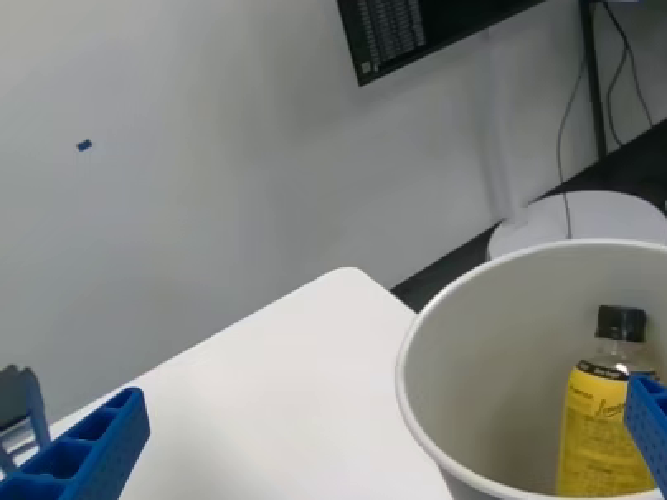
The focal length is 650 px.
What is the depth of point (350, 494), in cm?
58.9
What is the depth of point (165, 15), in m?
1.51
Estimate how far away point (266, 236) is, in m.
1.81
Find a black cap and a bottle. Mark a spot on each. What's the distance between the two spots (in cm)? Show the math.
Black cap: at (611, 324), depth ~ 42.4 cm
Bottle: at (595, 448), depth ~ 40.7 cm
Gap across the image ~ 7.7 cm
Depth gap = 42.4 - 40.7 = 1.7 cm
Total distance = sqrt(gap across the image**2 + depth gap**2) = sqrt(7.7**2 + 1.7**2) = 7.9 cm
